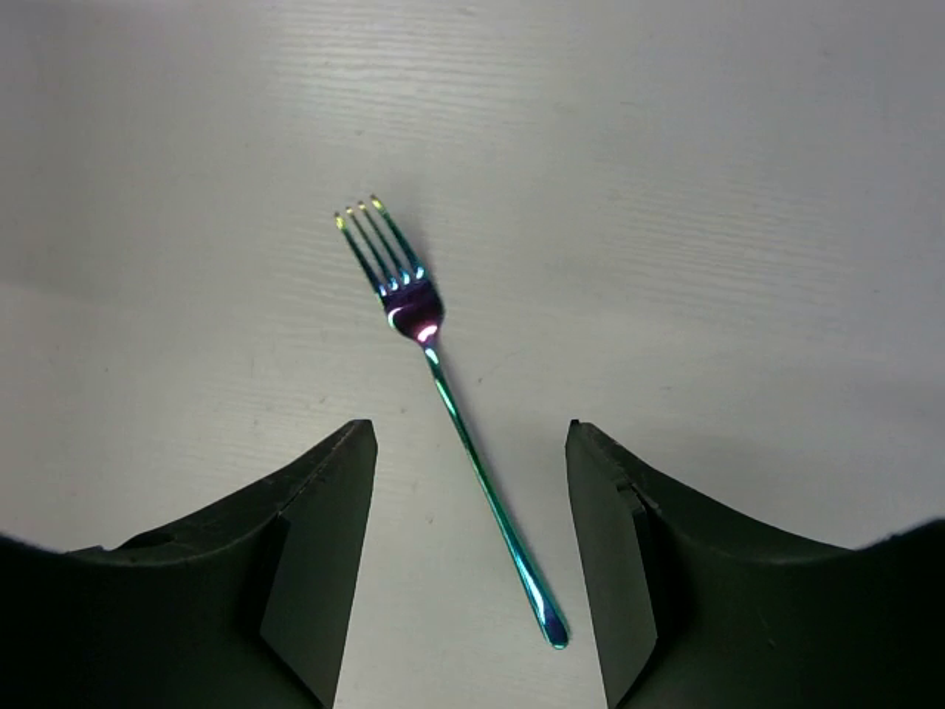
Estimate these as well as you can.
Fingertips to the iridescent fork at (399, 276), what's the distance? 10.4 centimetres.
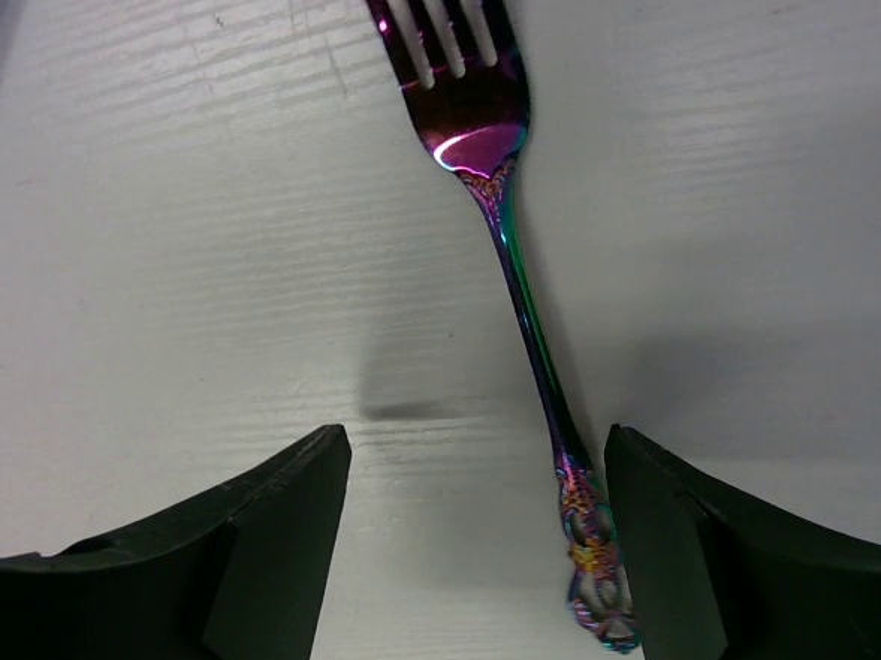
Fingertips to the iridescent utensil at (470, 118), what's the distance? 7.5 centimetres.
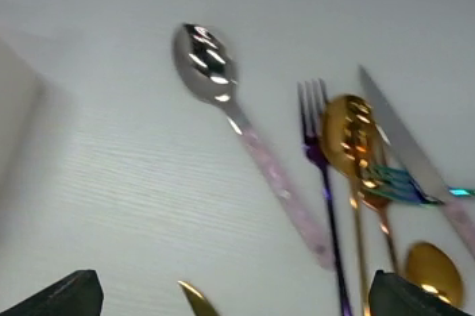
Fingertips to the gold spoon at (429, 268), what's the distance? 24.2 centimetres.
